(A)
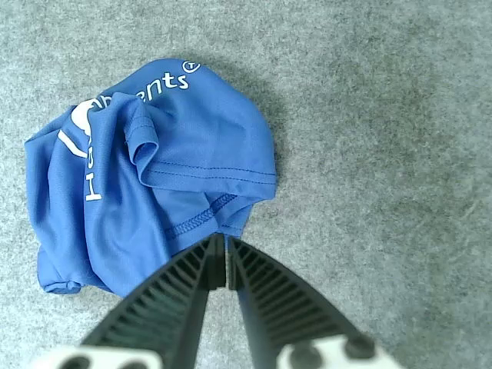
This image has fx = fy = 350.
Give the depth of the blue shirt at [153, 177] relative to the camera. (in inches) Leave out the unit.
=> 8.8
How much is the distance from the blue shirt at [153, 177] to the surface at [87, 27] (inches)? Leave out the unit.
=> 5.8
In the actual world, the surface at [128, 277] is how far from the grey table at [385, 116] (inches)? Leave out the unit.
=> 8.6
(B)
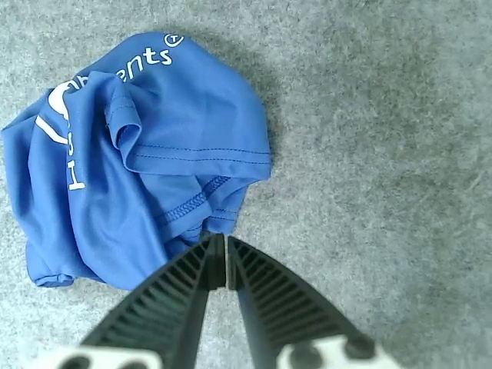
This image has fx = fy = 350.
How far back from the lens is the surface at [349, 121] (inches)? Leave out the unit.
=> 9.6
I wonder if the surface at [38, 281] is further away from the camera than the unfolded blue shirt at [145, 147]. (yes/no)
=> Yes
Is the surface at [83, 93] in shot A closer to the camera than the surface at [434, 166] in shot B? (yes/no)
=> No
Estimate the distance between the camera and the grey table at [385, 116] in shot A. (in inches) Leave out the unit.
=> 10.1
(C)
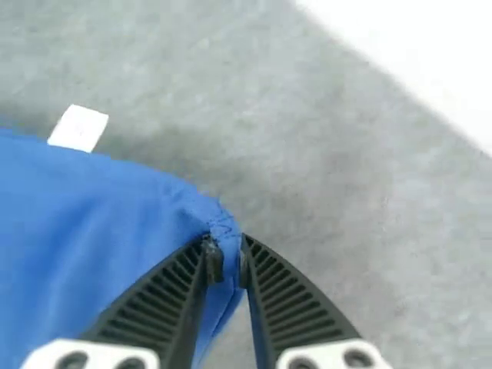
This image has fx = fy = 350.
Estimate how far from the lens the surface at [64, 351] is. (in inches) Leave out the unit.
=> 2.8
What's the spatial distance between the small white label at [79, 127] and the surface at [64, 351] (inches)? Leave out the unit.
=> 5.3
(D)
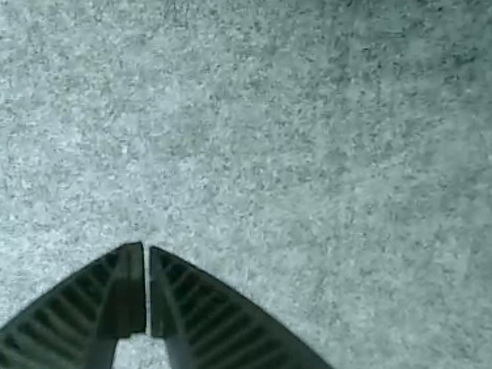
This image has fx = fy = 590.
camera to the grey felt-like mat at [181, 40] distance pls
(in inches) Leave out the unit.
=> 9.0
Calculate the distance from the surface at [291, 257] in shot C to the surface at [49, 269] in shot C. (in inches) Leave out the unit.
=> 5.0
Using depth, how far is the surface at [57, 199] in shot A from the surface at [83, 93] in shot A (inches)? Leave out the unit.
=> 3.6
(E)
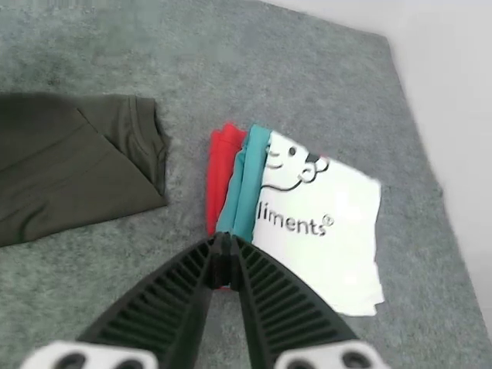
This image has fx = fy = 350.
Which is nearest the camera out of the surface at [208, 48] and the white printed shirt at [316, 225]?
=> white printed shirt at [316, 225]
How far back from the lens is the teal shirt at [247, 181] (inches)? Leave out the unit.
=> 13.9
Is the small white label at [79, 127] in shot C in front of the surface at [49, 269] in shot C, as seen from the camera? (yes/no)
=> No
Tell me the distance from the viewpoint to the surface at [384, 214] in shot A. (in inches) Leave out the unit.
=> 10.2
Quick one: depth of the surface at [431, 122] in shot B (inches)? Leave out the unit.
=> 9.4
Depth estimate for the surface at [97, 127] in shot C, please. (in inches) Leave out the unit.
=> 7.1
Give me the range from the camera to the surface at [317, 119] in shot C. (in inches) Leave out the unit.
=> 8.9
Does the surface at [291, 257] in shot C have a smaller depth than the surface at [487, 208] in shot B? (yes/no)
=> Yes
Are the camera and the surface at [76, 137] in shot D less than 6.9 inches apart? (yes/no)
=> No
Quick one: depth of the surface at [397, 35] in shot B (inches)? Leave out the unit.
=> 9.3
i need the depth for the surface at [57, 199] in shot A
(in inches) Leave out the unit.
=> 9.6
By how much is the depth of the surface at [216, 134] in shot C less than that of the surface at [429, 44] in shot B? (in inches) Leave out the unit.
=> 1.3
